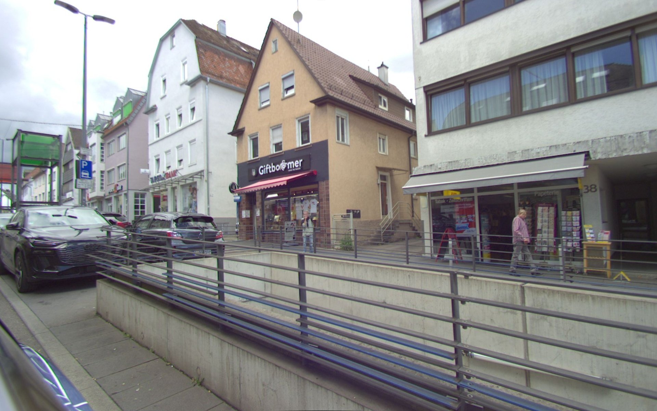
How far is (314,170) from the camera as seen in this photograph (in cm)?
1600

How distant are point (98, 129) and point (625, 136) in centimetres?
4890

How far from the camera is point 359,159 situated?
17369mm

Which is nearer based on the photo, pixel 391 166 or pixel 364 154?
pixel 364 154

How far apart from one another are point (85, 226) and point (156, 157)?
23349 millimetres

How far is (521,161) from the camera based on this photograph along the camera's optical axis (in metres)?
9.36

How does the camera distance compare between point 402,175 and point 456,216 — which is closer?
point 456,216

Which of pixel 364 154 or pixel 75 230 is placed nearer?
pixel 75 230

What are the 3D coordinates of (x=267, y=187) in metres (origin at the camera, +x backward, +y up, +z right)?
(-15.49, 0.75, -2.55)

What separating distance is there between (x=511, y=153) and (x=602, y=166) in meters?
2.67

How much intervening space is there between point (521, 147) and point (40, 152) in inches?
864

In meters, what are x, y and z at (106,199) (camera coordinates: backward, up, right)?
(-37.39, 0.48, -23.75)

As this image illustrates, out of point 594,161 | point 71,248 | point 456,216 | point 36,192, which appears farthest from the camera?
point 36,192

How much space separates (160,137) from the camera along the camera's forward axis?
27.9m

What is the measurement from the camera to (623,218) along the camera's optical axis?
15.5 meters

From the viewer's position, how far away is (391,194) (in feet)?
63.4

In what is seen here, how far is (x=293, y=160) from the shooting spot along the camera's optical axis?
1720cm

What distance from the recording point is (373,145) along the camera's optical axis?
18382 mm

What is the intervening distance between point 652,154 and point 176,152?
1028 inches

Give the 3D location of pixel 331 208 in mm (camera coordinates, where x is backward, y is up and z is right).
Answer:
(-15388, -167, 337)

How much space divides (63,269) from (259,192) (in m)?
12.9

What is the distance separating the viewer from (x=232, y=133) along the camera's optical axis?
20318 millimetres

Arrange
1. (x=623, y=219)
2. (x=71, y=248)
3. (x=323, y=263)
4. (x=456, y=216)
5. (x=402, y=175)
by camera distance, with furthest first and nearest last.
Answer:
(x=402, y=175)
(x=623, y=219)
(x=456, y=216)
(x=323, y=263)
(x=71, y=248)
